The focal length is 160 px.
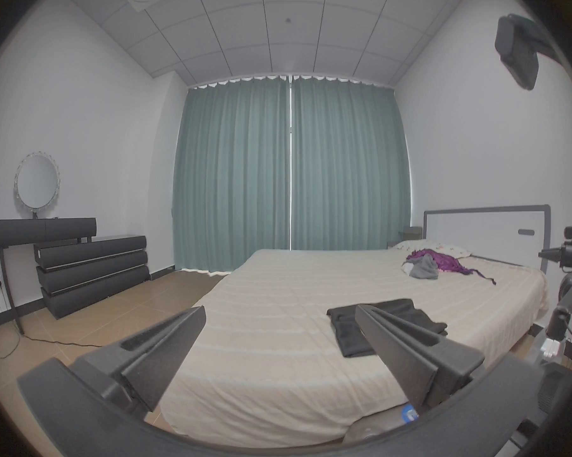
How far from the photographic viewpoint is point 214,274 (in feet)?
6.732

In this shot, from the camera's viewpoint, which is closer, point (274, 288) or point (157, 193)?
point (274, 288)

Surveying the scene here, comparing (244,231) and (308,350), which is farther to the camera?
(244,231)

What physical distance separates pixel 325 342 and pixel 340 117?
2.465 metres

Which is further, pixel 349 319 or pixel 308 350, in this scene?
pixel 349 319

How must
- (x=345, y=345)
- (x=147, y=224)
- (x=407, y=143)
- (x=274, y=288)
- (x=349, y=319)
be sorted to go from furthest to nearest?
(x=407, y=143) > (x=147, y=224) > (x=274, y=288) > (x=349, y=319) > (x=345, y=345)

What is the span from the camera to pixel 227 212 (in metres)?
1.985

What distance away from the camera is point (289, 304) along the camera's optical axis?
0.543 meters

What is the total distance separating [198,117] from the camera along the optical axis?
1944 millimetres

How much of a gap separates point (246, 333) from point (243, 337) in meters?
0.020

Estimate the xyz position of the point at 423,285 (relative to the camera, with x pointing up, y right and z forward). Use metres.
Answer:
(-0.273, 0.662, 0.624)

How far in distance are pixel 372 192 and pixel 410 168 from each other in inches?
28.98

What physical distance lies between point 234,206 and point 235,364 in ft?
6.183

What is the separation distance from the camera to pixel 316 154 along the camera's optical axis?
1943 mm

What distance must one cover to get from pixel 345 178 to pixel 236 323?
1991 mm

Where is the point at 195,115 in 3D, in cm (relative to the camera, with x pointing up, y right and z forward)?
(170.0, -133.5, 194.2)

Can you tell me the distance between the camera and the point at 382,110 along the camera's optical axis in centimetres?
189.3

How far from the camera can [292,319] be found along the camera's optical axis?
44.8cm

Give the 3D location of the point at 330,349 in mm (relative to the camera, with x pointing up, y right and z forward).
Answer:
(-279, 104, 320)

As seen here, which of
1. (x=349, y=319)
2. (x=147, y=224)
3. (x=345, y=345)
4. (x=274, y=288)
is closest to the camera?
(x=345, y=345)

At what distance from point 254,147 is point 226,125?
21.92 inches

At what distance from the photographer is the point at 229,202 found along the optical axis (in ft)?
6.498

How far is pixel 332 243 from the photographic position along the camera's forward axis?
1992 mm
